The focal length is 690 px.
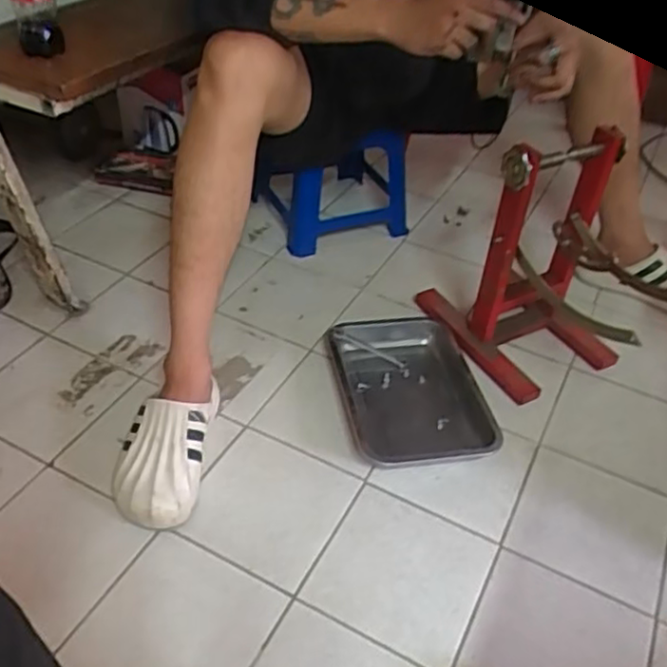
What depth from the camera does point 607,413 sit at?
1043mm

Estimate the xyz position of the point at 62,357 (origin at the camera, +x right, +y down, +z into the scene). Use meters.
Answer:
(-0.432, 0.039, 1.097)

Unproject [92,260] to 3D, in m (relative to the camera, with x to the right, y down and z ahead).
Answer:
(-0.442, -0.133, 1.264)

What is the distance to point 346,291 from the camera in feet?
4.07

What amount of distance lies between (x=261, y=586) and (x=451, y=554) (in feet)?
0.78

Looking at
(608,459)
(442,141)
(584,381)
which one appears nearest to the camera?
(608,459)

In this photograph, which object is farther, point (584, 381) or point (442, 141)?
point (442, 141)

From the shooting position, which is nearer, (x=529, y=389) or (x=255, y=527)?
(x=255, y=527)

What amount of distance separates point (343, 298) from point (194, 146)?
1.516 ft

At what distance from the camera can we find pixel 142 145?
1469mm

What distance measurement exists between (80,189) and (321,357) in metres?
0.66

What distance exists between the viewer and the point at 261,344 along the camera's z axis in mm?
1135

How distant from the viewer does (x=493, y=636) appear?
2.610 feet

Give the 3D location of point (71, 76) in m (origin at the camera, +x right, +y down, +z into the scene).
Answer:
(-0.330, -0.324, 0.868)

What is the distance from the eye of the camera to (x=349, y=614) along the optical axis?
2.663 ft

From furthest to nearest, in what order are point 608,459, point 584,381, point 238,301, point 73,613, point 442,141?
1. point 442,141
2. point 238,301
3. point 584,381
4. point 608,459
5. point 73,613

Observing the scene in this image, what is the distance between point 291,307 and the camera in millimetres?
1200

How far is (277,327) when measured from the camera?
1.16m

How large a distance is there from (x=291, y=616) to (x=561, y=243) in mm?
666

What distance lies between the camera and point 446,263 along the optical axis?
128.4 cm

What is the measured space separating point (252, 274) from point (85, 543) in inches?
22.39

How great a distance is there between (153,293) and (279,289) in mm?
228

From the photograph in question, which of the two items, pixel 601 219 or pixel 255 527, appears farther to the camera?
pixel 601 219
